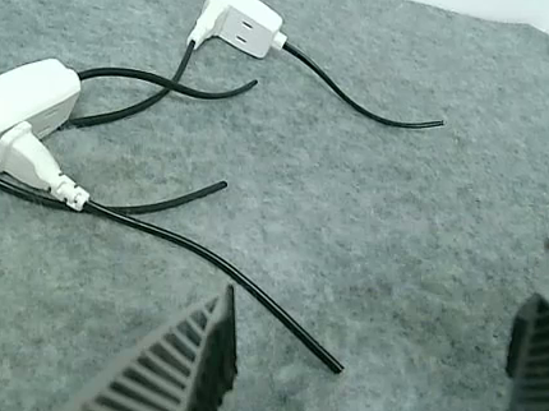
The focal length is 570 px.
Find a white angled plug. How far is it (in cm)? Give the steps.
Pixel: (235, 17)
Edges: (203, 10), (281, 46)
Apparent size = √((281 − 203)² + (46 − 10)²) = 86 px
Physical size ≈ 5.5 cm
Depth = focal length × physical size / apparent size = 570 × 5.5 / 86 = 36.5 cm
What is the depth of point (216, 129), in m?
0.319
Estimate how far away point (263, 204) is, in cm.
29.6
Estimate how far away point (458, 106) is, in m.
0.481
